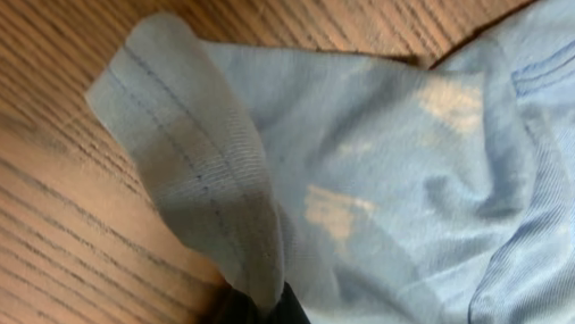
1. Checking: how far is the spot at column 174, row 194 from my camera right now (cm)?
Roughly 10.4 cm from the viewpoint.
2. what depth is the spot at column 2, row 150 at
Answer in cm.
Close to 10.7 cm.
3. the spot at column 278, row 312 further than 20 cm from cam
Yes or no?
No
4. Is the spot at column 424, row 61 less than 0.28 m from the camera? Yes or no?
Yes
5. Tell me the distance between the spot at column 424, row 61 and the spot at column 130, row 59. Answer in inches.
roughly 3.4 in
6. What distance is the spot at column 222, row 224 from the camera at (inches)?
Approximately 3.8 in.
